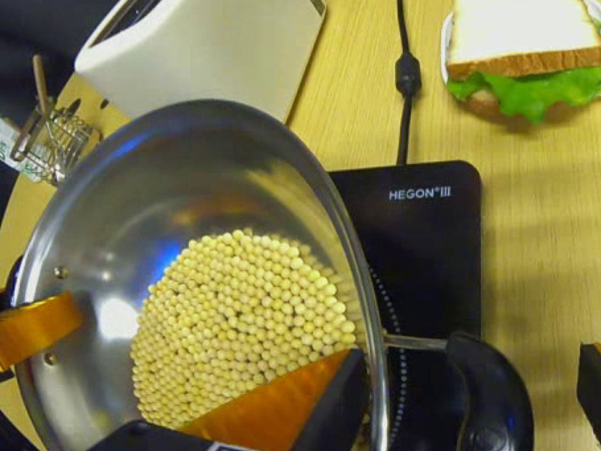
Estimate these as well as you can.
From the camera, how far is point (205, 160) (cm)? 24
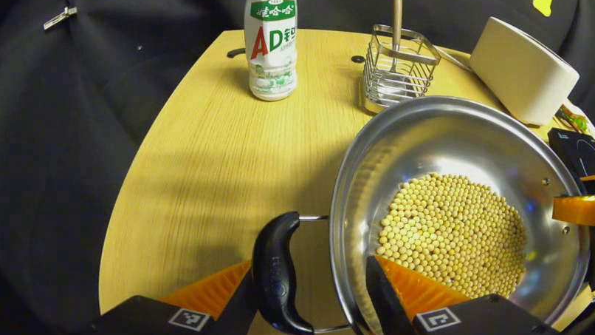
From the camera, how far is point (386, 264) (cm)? 13
